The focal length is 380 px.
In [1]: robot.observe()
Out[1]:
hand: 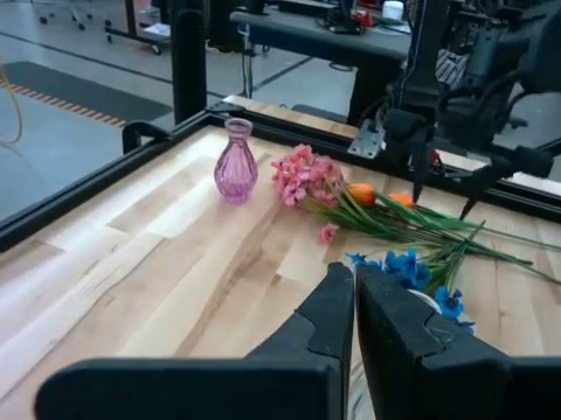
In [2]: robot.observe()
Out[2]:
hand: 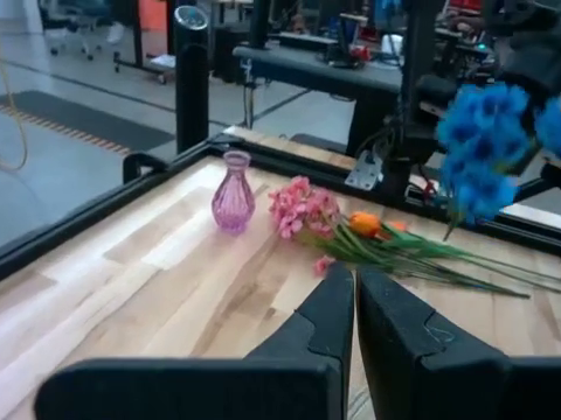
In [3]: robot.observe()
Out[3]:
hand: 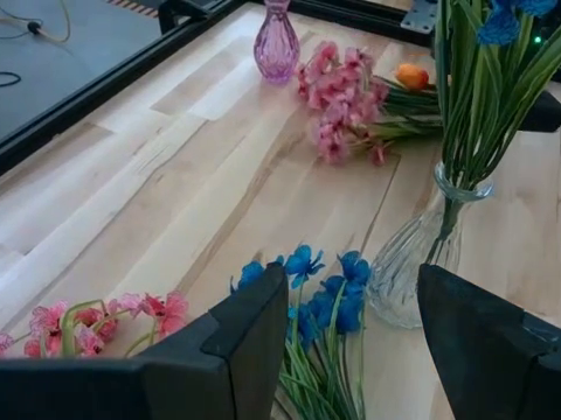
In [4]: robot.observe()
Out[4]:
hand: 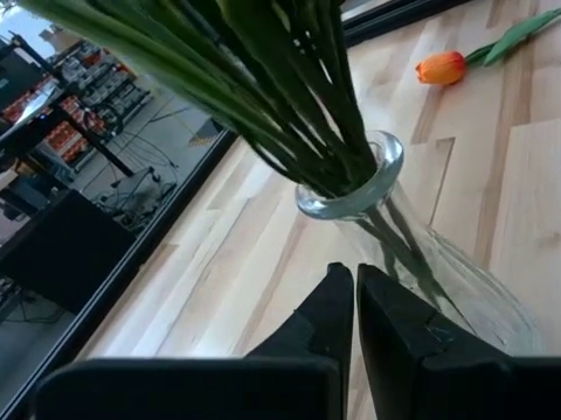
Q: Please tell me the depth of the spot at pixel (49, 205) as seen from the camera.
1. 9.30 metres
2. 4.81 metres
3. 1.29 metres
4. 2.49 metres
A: 4. 2.49 metres
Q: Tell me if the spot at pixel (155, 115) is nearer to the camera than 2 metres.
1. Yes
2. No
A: 2. No
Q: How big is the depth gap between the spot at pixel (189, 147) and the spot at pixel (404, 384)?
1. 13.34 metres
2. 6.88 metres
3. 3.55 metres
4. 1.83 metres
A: 3. 3.55 metres
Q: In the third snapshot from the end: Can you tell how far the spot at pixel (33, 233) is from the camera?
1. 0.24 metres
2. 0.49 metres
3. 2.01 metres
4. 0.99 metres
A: 2. 0.49 metres
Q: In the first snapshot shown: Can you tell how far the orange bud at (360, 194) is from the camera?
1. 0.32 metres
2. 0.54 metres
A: 2. 0.54 metres
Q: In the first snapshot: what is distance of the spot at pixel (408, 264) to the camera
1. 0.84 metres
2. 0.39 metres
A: 2. 0.39 metres
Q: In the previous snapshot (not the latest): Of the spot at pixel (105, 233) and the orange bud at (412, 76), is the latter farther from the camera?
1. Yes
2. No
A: 1. Yes
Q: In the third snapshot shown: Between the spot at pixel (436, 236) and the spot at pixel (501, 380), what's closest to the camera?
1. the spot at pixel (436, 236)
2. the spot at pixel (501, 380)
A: 2. the spot at pixel (501, 380)
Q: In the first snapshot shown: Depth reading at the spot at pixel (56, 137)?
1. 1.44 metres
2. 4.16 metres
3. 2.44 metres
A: 3. 2.44 metres
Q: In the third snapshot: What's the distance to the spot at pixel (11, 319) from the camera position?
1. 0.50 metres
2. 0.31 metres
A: 2. 0.31 metres
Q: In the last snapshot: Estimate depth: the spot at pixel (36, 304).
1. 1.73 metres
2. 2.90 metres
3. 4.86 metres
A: 2. 2.90 metres
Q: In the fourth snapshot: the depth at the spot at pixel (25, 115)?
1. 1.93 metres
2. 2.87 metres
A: 2. 2.87 metres
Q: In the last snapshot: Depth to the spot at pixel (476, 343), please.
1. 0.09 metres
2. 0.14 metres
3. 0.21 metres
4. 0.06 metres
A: 4. 0.06 metres
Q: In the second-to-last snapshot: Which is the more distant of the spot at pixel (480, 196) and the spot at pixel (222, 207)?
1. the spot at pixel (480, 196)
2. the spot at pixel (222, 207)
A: 2. the spot at pixel (222, 207)
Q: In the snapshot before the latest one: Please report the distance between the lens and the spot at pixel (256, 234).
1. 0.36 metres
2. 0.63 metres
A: 1. 0.36 metres
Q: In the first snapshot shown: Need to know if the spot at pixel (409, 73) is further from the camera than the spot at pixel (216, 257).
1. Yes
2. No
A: 1. Yes
